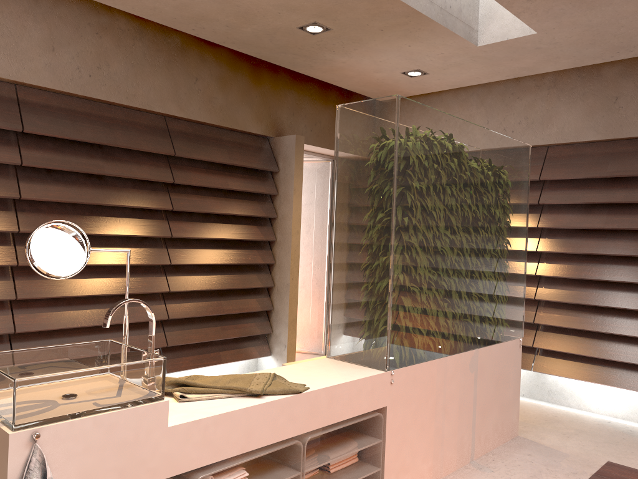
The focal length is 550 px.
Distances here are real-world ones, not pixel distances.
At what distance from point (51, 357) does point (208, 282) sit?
94.8 inches

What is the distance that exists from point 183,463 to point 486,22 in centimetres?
328

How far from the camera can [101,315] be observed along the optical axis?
3503 millimetres

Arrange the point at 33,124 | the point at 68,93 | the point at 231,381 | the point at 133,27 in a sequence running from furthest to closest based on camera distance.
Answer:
the point at 133,27 > the point at 68,93 > the point at 33,124 > the point at 231,381

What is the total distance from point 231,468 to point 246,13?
2567mm

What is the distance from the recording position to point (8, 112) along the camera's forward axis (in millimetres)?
3095

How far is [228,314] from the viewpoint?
166 inches

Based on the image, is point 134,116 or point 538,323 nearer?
point 134,116

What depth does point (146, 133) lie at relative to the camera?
3.74m

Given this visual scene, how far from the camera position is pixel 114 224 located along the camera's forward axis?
11.7ft

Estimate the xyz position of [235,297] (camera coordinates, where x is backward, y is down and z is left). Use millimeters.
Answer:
(-4329, 456, 652)

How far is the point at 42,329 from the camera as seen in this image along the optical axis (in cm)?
321

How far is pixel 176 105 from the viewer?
12.8 ft

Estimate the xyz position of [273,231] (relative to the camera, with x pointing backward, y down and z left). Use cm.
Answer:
(-459, -7, 38)

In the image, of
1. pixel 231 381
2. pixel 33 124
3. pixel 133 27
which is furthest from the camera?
pixel 133 27

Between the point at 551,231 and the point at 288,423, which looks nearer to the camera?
the point at 288,423

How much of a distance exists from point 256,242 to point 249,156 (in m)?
0.70

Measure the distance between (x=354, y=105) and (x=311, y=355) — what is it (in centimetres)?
348

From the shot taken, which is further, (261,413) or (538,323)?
(538,323)

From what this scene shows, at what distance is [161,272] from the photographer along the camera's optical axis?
385cm

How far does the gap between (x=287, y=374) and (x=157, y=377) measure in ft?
2.59

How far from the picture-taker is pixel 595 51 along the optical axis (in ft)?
12.1

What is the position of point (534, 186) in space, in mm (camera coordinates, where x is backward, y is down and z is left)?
(-4472, -426, -1747)
